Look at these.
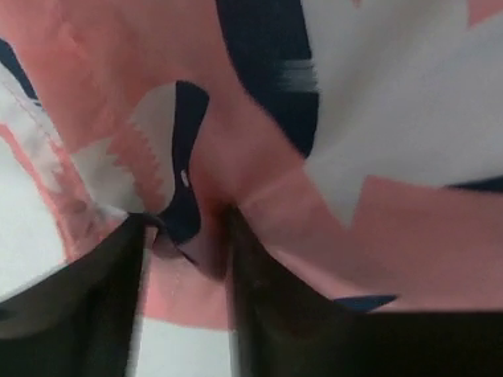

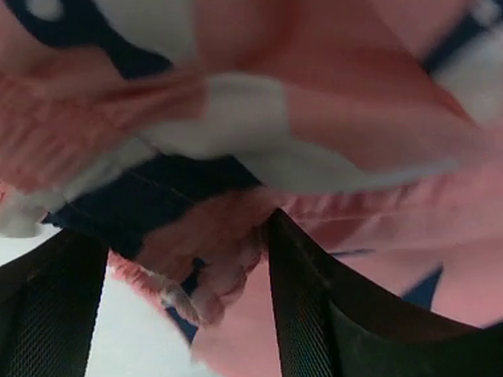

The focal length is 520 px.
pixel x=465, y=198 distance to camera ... 15.7 cm
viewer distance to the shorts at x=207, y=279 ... 14.3 cm
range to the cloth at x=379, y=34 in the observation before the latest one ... 10.1 cm
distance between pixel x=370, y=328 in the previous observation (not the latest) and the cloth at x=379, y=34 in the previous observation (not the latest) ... 8.0 cm
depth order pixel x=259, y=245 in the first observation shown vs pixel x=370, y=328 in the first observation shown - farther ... Pixel x=259, y=245 in the first observation shown
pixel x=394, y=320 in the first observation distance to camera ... 3.4 cm
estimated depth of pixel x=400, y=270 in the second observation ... 17.1 cm
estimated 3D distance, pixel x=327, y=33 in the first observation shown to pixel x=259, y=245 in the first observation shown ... 4.6 cm
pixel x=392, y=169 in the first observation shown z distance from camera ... 12.8 cm
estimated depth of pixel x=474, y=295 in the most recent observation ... 18.4 cm
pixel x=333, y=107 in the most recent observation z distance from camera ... 11.8 cm
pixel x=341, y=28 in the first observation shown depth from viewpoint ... 10.0 cm
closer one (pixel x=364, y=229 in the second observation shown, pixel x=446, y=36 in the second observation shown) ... Pixel x=446, y=36 in the second observation shown
